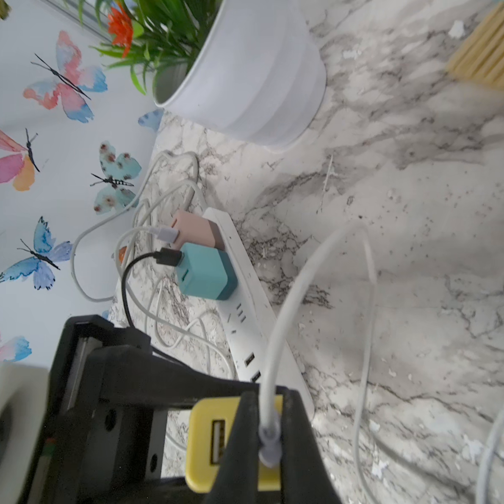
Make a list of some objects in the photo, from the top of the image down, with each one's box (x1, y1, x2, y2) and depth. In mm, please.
white power strip: [202, 208, 314, 419], 235 mm
white charging cable: [259, 222, 377, 467], 75 mm
teal usb charger: [176, 242, 238, 300], 238 mm

